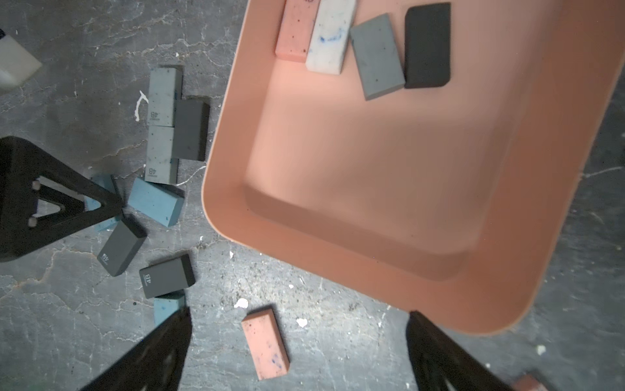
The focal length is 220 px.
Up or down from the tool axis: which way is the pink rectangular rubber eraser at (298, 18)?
Move up.
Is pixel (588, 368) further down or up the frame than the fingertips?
Pixel (588, 368) is further down in the frame.
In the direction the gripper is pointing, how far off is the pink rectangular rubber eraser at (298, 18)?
Looks like 130 mm.
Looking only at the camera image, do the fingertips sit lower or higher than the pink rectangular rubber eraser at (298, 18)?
The fingertips are lower in the camera image.
